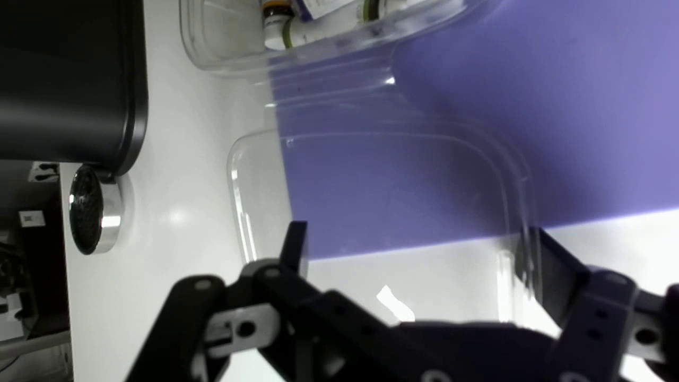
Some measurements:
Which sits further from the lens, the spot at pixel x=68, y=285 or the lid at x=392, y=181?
spot at pixel x=68, y=285

